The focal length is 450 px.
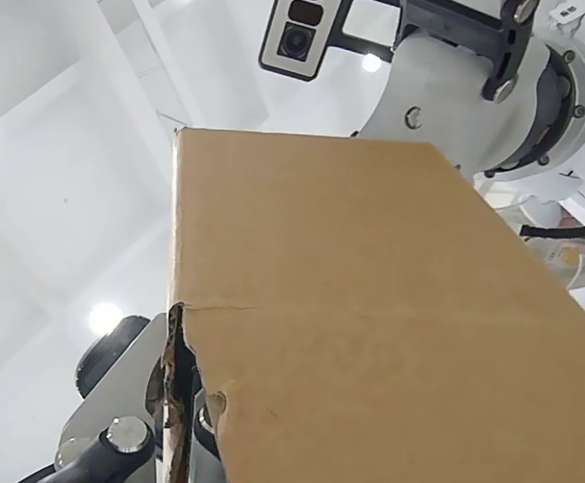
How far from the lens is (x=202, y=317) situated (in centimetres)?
7.9

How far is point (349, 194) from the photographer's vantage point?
0.121 m

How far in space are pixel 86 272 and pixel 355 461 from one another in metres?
4.108

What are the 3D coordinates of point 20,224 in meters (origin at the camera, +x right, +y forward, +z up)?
(-2.248, 3.325, 0.163)

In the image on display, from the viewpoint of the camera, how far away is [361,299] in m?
0.090

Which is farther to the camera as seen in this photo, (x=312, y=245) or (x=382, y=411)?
(x=312, y=245)

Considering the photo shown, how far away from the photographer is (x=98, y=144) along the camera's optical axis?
354.9cm

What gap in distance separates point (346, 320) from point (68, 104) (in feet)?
12.769

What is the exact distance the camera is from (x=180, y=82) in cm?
386.4

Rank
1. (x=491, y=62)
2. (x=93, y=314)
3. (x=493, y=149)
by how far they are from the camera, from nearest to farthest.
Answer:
(x=491, y=62)
(x=493, y=149)
(x=93, y=314)

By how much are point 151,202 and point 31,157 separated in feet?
3.459

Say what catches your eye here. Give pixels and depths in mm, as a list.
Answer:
- carton (390, 385): 76 mm

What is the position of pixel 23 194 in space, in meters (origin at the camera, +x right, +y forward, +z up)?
(-2.186, 3.297, 0.400)

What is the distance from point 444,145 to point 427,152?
0.179ft

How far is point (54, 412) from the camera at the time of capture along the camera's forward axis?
373.9 centimetres

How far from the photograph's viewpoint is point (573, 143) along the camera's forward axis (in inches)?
9.90

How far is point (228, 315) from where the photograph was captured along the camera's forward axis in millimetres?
81

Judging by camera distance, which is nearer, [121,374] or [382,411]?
[382,411]
